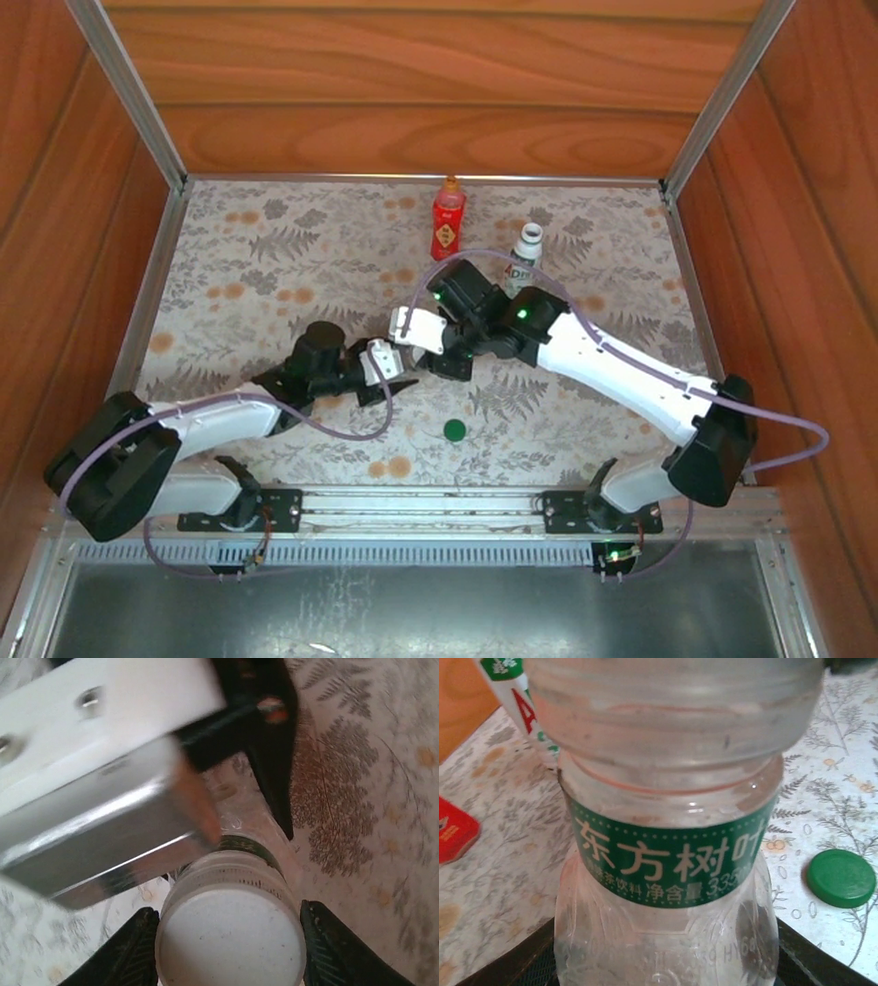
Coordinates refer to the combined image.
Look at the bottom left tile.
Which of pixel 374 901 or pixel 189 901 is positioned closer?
pixel 189 901

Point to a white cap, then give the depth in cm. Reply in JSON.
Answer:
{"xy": [229, 953], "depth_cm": 8.2}

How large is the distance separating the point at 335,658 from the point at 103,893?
1.055 feet

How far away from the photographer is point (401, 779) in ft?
1.020

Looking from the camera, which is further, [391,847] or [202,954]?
[391,847]

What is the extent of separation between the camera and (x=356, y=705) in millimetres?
310

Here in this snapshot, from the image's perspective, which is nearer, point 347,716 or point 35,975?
point 35,975

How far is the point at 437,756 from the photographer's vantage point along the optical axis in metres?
0.318

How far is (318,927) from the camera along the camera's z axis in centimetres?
7.6

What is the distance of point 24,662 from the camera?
0.274 metres

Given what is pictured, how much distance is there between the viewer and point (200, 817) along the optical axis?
6.4 cm

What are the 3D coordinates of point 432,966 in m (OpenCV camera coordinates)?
(0.188, 0.128, 0.302)

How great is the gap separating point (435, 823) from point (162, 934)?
32.0cm

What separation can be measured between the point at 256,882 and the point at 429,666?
351mm

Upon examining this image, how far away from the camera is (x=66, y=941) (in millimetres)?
264

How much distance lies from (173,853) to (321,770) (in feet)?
0.852

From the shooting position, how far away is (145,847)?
0.064 m

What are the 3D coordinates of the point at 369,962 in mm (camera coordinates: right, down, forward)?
(27, 25, 62)
